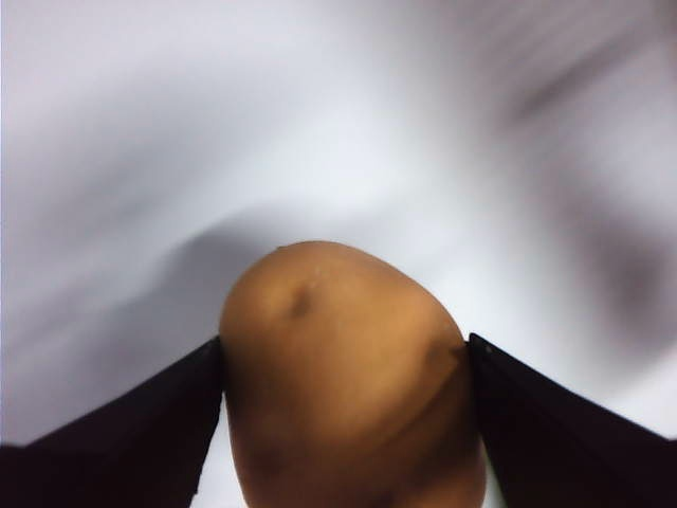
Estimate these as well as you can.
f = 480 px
What is the distance between the camera and the potato near <349, 369>?
=> About 10.1 cm
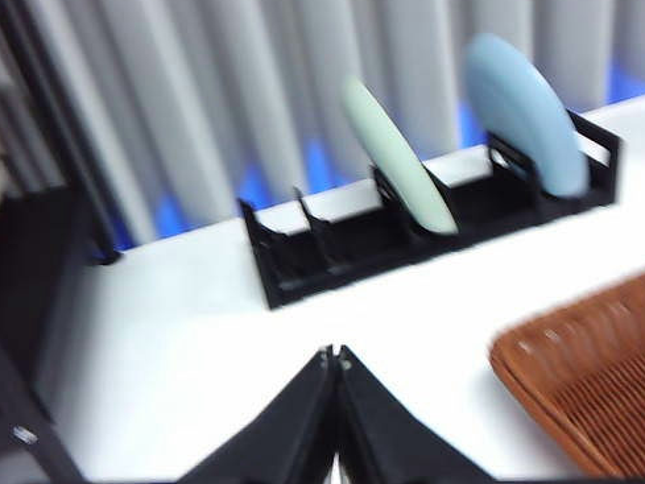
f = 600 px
What is the distance between the camera and the basket near <602, 375>?
=> About 46.4 cm
